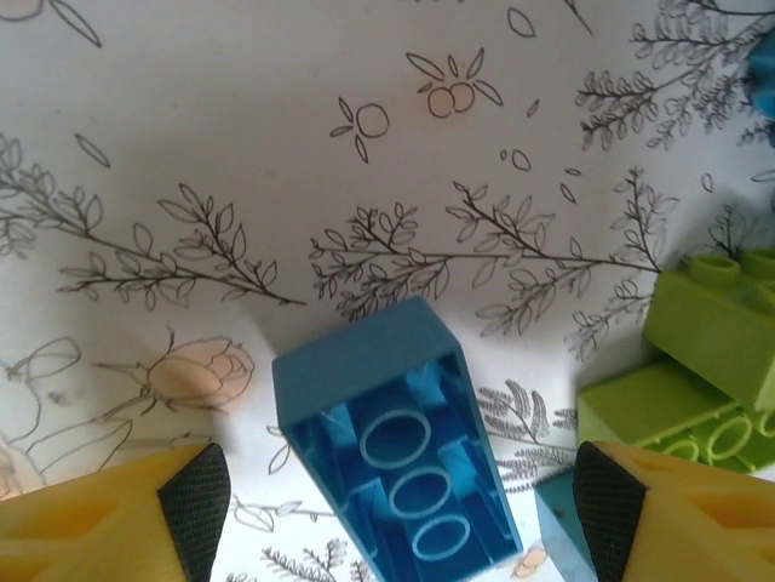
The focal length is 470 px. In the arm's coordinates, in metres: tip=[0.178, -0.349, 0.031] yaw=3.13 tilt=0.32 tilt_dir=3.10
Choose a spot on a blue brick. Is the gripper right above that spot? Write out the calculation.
Blue brick: at (400, 450)
Going straight down, the gripper lands at: (400, 464)
Gap right in the picture ≈ -0.001 m
Gap up in the picture ≈ 0.008 m
Picture right, in the arm's axes = (cos(yaw), sin(yaw)) = (cos(3.13), sin(3.13)) = (-1.000, 0.012)
Picture up, in the arm's axes = (-sin(yaw), cos(yaw)) = (-0.012, -1.000)
Move = gap right × picture right + gap up × picture up = -0.001 × (-1.000, 0.012) + 0.008 × (-0.012, -1.000) = (0.001, -0.008) m
Goal = tip + move = (0.178, -0.349) + (0.001, -0.008) = (0.179, -0.357) m
Distance to move = √(0.001² + (-0.008)²) = 0.008 m
Lined up (within 0.02 m)? 0.008 < 0.02, so yes
